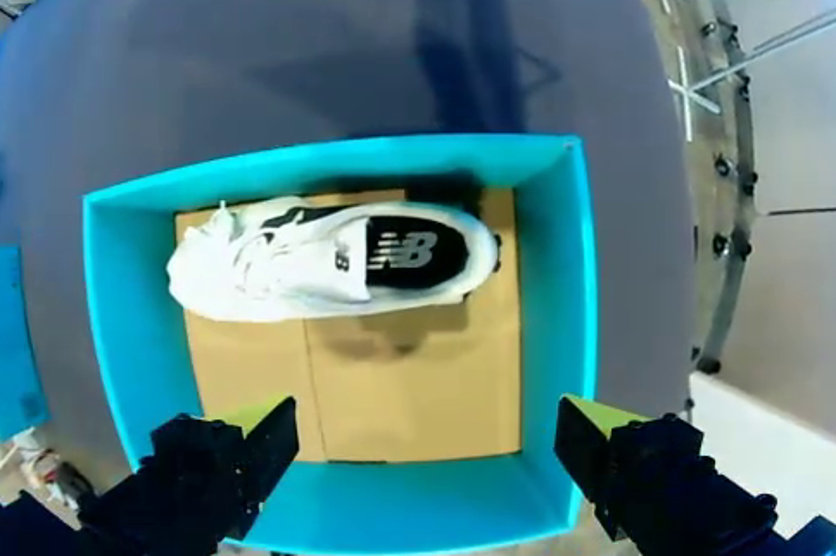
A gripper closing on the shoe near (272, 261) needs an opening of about 7.3 centimeters.
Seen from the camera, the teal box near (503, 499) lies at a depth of 27.4 centimeters.
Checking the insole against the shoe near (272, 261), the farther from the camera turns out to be the insole.
